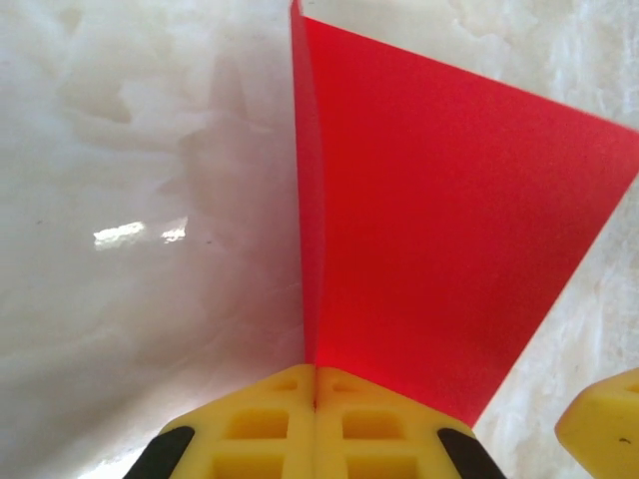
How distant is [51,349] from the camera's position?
0.279 ft

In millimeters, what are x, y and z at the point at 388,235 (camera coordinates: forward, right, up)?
(144, 28, 3)

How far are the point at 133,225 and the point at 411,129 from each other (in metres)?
0.104

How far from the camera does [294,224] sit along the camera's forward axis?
0.394 ft

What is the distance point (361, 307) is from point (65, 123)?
10.2 cm

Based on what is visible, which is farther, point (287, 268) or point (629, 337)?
point (629, 337)

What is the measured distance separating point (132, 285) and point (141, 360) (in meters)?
0.019

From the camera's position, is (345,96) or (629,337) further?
(629,337)

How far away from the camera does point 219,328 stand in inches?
4.25

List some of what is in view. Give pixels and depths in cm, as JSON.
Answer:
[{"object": "paper plane", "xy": [439, 229], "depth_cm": 16.1}]

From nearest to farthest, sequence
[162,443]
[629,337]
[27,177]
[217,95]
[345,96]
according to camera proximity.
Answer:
[162,443] → [27,177] → [217,95] → [345,96] → [629,337]

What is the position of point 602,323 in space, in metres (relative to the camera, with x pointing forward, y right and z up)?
(0.279, 0.208, -0.058)

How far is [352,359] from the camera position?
138mm

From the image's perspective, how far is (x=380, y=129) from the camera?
0.138 meters

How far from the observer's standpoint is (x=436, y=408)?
16.9 cm

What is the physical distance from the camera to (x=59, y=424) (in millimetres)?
87

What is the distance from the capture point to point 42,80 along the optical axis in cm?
8.1

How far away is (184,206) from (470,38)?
0.475ft
